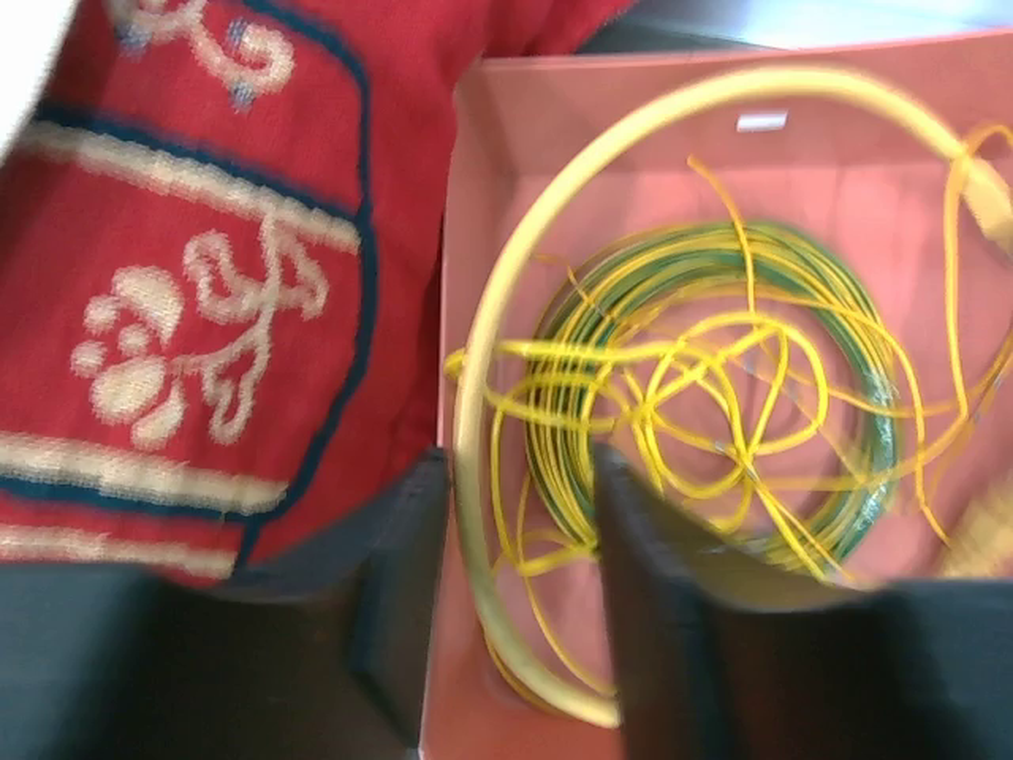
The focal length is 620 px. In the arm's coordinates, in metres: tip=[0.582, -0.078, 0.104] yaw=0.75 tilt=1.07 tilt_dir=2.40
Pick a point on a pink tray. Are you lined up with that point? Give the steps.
Pink tray: pixel (839, 174)
Going straight down, the gripper lands at: (545, 472)
Gap right in the picture ≈ 0.104 m
Gap up in the picture ≈ 0.101 m
Picture right, in the arm's axes = (cos(yaw), sin(yaw)) = (cos(0.75), sin(0.75)) = (0.732, 0.682)
Picture up, in the arm's axes = (-sin(yaw), cos(yaw)) = (-0.682, 0.732)
Move = gap right · picture right + gap up · picture up = 0.104 · (0.732, 0.682) + 0.101 · (-0.682, 0.732) = (0.007, 0.145) m
Target = tip + move = (0.582, -0.078) + (0.007, 0.145) = (0.589, 0.067) m
Length of the move = √(0.007² + 0.145²) = 0.145 m
Lined up (within 0.02 m)? 0.145 ≥ 0.02, so no
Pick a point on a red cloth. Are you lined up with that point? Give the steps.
Red cloth: pixel (223, 182)
Going straight down, the gripper lands at: (545, 472)
Gap right in the picture ≈ -0.047 m
Gap up in the picture ≈ 0.048 m
Picture right, in the arm's axes = (cos(yaw), sin(yaw)) = (cos(0.75), sin(0.75)) = (0.732, 0.682)
Picture up, in the arm's axes = (-sin(yaw), cos(yaw)) = (-0.682, 0.732)
Move = gap right · picture right + gap up · picture up = -0.047 · (0.732, 0.682) + 0.048 · (-0.682, 0.732) = (-0.067, 0.003) m
Target = tip + move = (0.582, -0.078) + (-0.067, 0.003) = (0.515, -0.075) m
Length of the move = √((-0.067)² + 0.003²) = 0.067 m
Lined up (within 0.02 m)? 0.067 ≥ 0.02, so no
